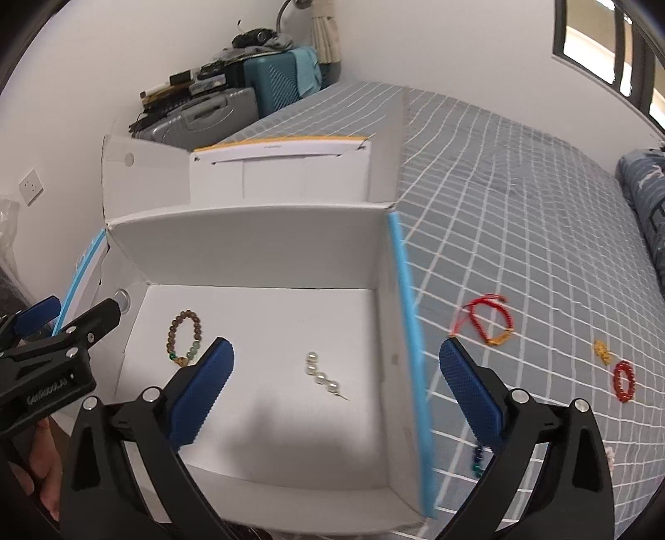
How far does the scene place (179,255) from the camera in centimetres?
25.9

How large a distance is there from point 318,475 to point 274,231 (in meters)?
0.233

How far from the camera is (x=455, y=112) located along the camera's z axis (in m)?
0.773

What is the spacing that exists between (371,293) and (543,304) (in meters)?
0.262

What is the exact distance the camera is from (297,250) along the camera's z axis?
0.838 feet

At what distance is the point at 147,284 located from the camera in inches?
11.83

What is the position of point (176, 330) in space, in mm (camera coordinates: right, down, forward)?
(-201, 73, 262)

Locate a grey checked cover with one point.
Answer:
[520, 216]

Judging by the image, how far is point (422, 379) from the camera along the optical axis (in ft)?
0.424

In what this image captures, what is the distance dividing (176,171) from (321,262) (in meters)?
0.339

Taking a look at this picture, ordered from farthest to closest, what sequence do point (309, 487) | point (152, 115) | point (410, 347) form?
point (152, 115)
point (309, 487)
point (410, 347)

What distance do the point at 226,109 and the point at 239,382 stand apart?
0.857m

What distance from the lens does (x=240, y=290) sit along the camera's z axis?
0.303 m

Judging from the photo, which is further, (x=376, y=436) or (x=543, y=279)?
(x=543, y=279)

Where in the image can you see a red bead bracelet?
[624,381]

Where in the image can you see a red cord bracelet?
[486, 320]

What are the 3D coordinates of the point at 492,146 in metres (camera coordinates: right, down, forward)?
(0.502, -0.409, 0.659)

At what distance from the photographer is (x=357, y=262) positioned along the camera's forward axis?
267 mm

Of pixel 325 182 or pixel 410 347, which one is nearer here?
pixel 410 347

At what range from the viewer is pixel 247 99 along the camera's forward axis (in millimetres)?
739
